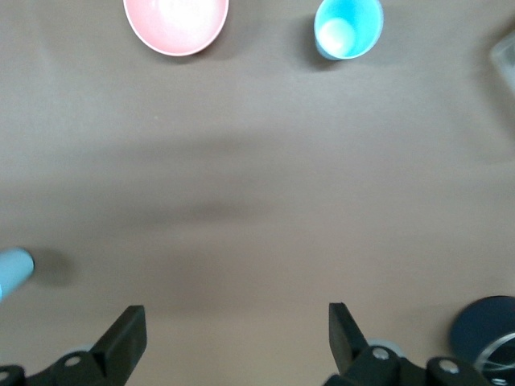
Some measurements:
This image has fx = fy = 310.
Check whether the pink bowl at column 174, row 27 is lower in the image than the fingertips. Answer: no
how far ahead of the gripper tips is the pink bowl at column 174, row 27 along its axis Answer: 0.317 metres
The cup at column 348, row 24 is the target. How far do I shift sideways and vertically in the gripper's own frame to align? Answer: right: 0.138 metres / up: 0.266 metres
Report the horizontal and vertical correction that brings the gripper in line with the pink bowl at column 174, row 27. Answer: left: 0.110 metres / up: 0.266 metres
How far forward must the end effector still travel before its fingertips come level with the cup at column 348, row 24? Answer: 0.303 metres
